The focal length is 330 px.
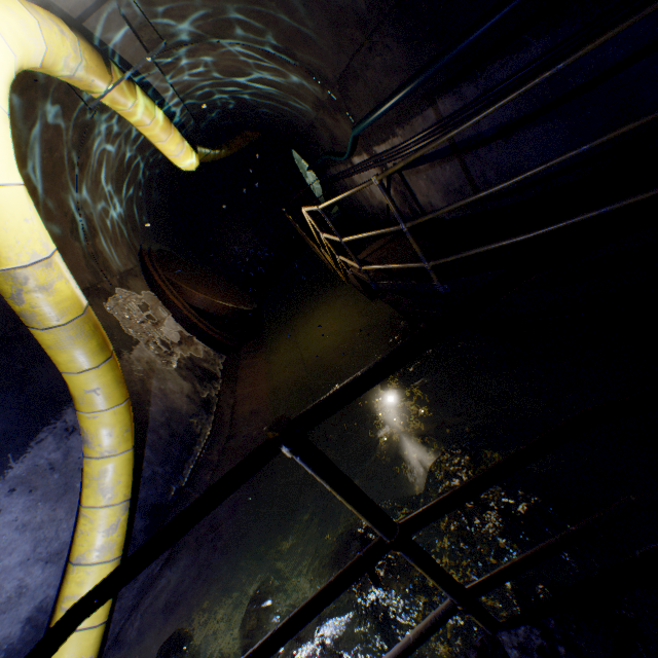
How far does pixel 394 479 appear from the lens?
3.18 meters

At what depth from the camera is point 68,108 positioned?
3834mm

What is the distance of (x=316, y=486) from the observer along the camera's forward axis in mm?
3746

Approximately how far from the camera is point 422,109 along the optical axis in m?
3.66

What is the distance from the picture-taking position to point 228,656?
2.69 metres

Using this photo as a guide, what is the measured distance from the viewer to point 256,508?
12.5 ft

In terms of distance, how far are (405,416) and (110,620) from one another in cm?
358

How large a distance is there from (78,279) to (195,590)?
3.96 meters

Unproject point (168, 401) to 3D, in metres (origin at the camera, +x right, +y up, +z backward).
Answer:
(-2.22, -1.00, -4.54)

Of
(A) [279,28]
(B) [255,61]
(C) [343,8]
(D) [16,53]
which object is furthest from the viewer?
(B) [255,61]

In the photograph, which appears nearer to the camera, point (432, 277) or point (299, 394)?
point (432, 277)

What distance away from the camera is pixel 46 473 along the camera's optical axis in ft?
10.5

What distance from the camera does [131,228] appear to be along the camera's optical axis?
6.46 meters

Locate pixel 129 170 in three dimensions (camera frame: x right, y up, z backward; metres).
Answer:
(-3.73, 2.96, -6.13)

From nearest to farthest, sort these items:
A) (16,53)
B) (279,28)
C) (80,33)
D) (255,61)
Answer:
1. (16,53)
2. (80,33)
3. (279,28)
4. (255,61)

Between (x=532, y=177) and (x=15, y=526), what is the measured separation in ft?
19.8

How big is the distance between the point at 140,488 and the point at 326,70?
5641mm

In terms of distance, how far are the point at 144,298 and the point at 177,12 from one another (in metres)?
3.98

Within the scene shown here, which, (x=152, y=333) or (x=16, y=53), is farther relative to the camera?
(x=152, y=333)

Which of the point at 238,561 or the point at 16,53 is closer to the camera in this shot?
the point at 16,53

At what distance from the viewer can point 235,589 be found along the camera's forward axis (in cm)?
318

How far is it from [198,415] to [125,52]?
14.9 ft

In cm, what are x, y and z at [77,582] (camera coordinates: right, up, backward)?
(-216, -218, -283)
